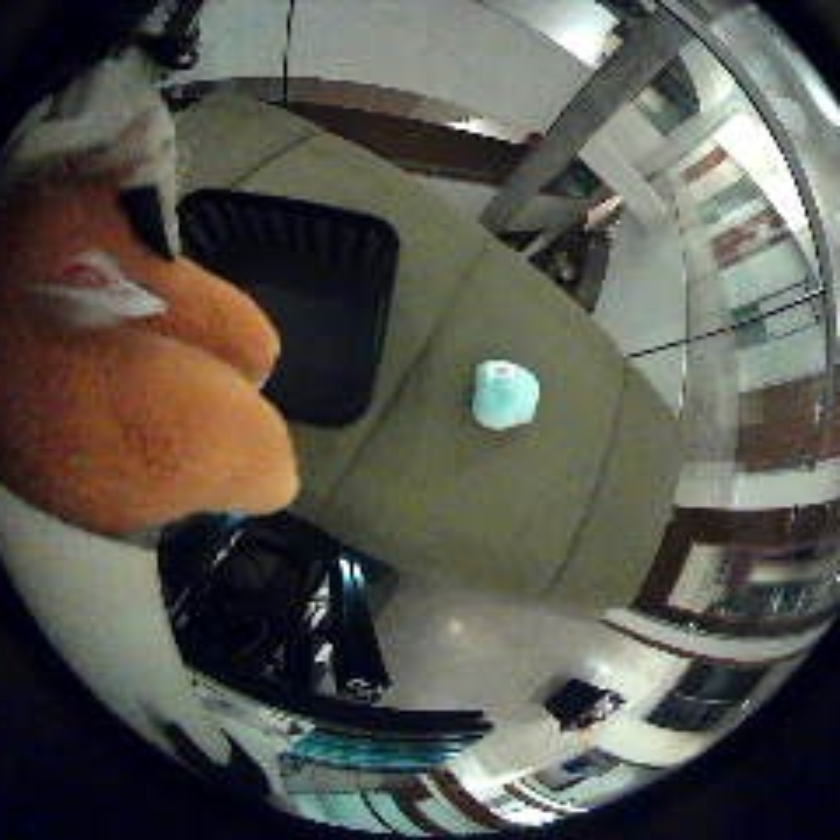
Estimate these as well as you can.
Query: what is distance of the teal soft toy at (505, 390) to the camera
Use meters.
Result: Roughly 0.410 m from the viewpoint.
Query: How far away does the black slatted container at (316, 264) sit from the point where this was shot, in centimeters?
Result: Around 44.5 cm.
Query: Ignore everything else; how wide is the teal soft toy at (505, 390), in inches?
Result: It measures about 4.4 in.
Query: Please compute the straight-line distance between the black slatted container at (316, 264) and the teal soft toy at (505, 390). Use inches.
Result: I'd say 15.9 in.
